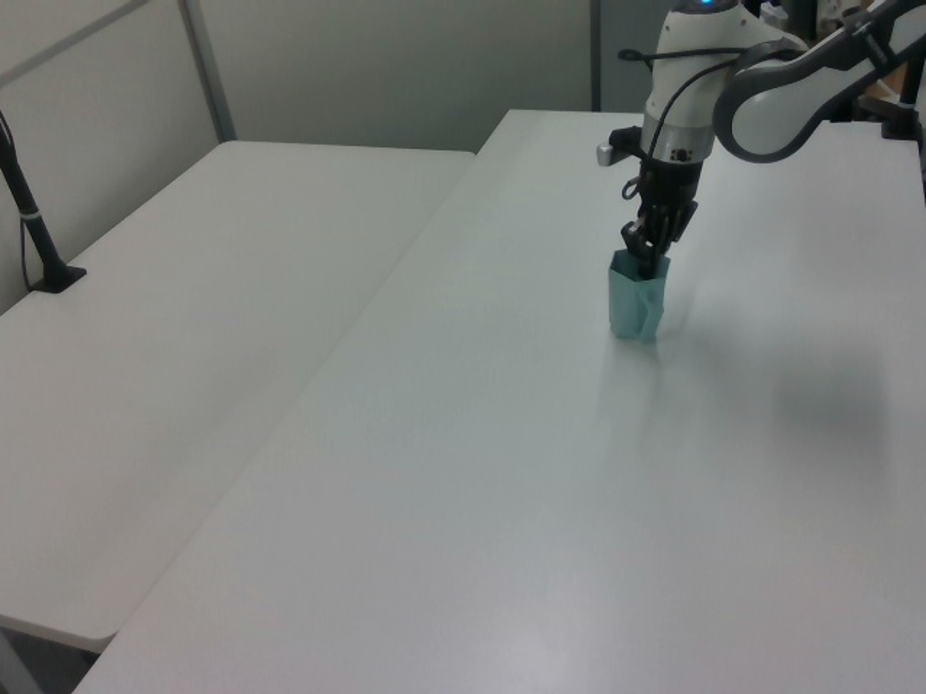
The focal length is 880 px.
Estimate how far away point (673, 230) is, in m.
1.15
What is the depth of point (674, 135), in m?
1.03
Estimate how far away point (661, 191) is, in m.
1.09
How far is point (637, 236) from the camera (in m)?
1.11
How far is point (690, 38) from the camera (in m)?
0.96
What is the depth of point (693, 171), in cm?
107.1
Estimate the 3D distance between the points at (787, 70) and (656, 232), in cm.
29.4
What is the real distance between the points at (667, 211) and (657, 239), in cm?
3.9
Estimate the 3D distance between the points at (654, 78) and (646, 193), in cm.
14.4
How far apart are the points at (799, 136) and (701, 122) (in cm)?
13.5
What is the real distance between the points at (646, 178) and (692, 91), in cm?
13.1
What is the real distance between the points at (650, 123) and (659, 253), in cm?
20.4
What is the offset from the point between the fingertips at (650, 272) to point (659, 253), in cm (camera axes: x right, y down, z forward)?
0.9, -2.4, -1.4
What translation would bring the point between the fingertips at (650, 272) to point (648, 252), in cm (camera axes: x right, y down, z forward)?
-1.4, -2.2, -5.5
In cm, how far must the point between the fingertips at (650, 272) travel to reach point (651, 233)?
7.1
